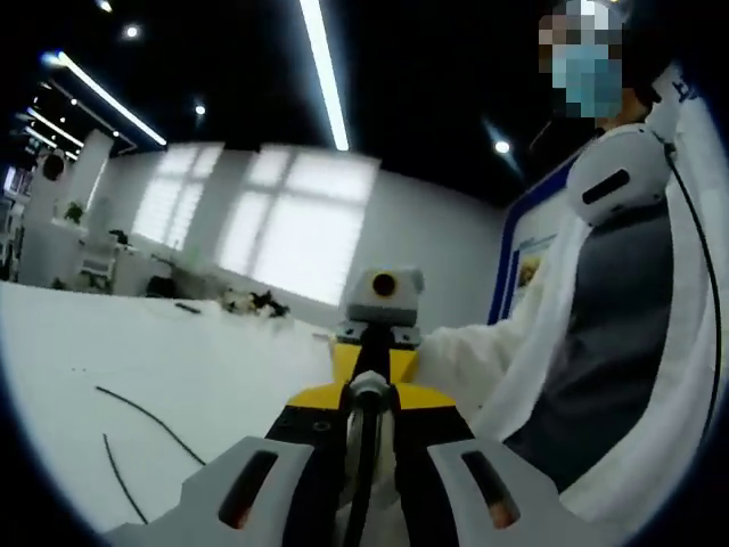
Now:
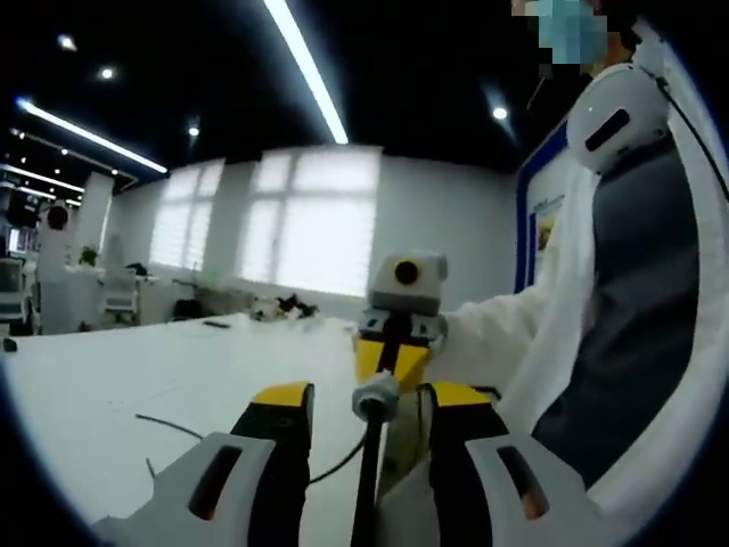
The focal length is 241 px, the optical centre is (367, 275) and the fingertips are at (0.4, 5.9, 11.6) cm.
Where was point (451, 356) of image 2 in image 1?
[424, 374]
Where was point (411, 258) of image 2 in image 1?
[390, 271]
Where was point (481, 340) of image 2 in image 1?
[453, 365]
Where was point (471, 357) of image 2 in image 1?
[443, 379]
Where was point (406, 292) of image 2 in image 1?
[382, 303]
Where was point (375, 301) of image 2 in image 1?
[352, 313]
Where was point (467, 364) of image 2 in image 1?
[439, 384]
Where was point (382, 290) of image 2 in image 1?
[359, 301]
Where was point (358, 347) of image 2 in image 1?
[335, 351]
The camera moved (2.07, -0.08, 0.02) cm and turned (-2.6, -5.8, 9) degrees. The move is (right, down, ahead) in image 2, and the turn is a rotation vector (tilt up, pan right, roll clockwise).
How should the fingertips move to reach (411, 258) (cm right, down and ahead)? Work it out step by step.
In image 1: (390, 271)
Lens distortion: small
Without the rotation = (390, 271) rotated by (2.6, 5.8, -9) degrees = (413, 254)
Shift in y = 254 - 258 = -4 px, too small to triangulate
Depth by eye ≈ 24.8 cm
Right of the camera = (x - centre x) · depth / focal length = (411 - 367) · 24.8 / 241 = 4.5 cm
Down from the camera = (y - centre y) · depth / focal length = (258 - 275) · 24.8 / 241 = -1.7 cm
Offset = (right, down, depth) - fingertips = (4.5, -1.7, 24.8) - (0.4, 5.9, 11.6) = (4.1, -7.6, 13.2) cm
Would the fingertips close on that exact spot? no
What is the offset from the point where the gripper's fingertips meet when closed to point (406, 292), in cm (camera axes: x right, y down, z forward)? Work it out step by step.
In image 1: (382, 303)
Lens distortion: small
Without the rotation = (382, 303) rotated by (2.6, 5.8, -9) degrees = (410, 288)
Shift in x = 410 - 406 = 4 px, too small to triangulate
Depth by eye ≈ 24.8 cm
Right of the camera = (x - centre x) · depth / focal length = (406 - 367) · 24.8 / 241 = 4.0 cm
Down from the camera = (y - centre y) · depth / focal length = (292 - 275) · 24.8 / 241 = 1.7 cm
Offset = (right, down, depth) - fingertips = (4.0, 1.7, 24.8) - (0.4, 5.9, 11.6) = (3.6, -4.2, 13.2) cm
Would the fingertips close on that exact spot? no
